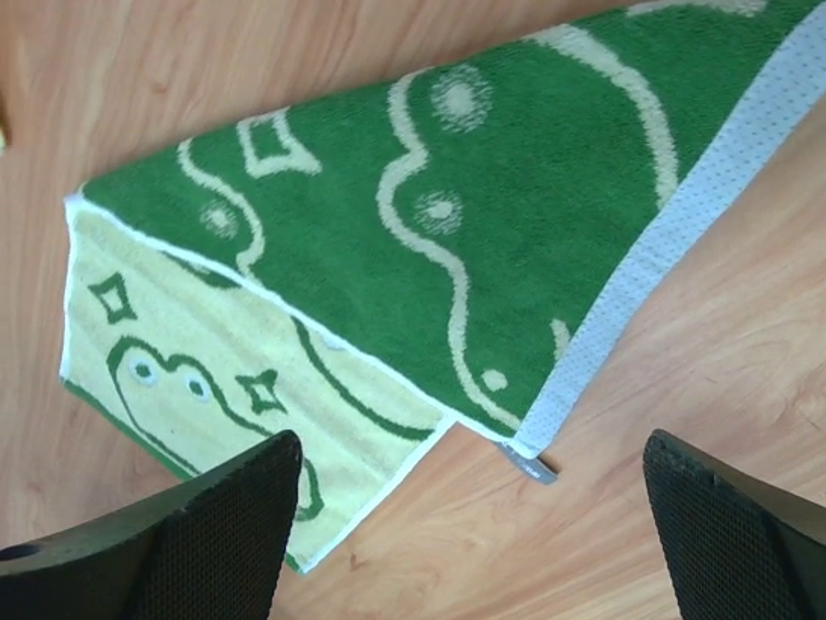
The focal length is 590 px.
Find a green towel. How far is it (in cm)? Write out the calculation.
Position in the image: (368, 268)
Opposite edges: (435, 68), (575, 399)
Size in pixels = √((575 - 435)² + (399 - 68)²) = 359 px
Physical size ≈ 14.5 cm
Distance from the camera = focal length · physical size / size in pixels = 590 · 14.5 / 359 = 23.8 cm
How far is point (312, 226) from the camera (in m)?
0.264
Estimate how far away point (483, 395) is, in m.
0.278
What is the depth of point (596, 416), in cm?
26.6
